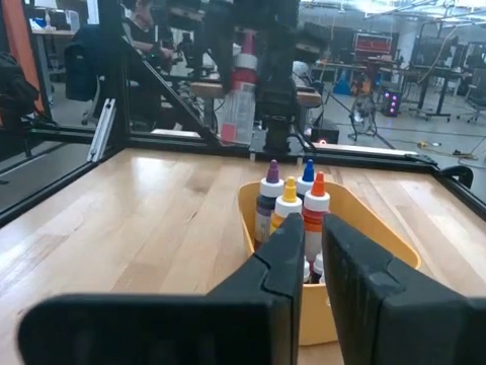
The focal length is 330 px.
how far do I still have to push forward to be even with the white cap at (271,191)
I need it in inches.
9.5
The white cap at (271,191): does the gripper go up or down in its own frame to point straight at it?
down
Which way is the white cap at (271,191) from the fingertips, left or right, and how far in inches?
0.7 left
